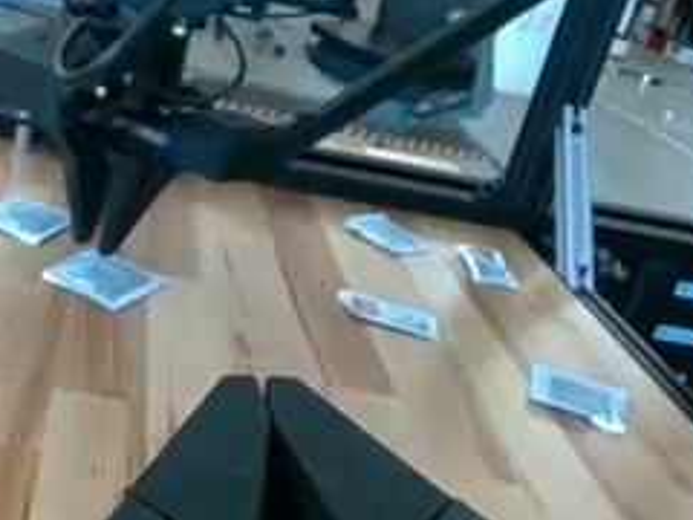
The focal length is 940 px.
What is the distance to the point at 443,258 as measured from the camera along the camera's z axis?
2.406 feet

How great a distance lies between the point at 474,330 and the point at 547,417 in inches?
3.83

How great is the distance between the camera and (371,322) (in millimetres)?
593

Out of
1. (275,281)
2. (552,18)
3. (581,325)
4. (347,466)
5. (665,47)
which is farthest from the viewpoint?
(665,47)

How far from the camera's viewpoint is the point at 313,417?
0.094 m

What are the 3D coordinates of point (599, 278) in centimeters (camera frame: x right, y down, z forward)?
(21.2, 1.6, 85.0)

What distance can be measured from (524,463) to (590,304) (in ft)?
0.860

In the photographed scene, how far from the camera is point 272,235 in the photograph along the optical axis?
68.4cm

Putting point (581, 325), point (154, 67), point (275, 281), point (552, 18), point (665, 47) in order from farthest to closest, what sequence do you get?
point (665, 47), point (552, 18), point (581, 325), point (275, 281), point (154, 67)

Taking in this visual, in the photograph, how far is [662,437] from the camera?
556 millimetres

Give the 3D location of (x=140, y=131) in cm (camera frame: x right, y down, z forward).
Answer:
(-10.8, -6.7, 47.7)

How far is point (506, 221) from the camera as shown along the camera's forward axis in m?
0.845

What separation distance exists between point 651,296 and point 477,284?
0.239 m

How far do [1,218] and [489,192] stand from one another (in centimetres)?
43.5

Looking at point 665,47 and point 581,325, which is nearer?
point 581,325

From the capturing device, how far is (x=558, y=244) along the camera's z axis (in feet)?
2.565

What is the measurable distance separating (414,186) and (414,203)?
0.048 feet

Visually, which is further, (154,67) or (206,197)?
(206,197)

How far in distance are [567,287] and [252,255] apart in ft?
0.833

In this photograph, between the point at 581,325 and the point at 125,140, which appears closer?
the point at 125,140

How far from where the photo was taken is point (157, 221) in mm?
649

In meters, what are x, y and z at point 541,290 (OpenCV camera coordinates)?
(0.140, 0.023, 0.723)

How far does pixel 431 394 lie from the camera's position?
1.726 ft
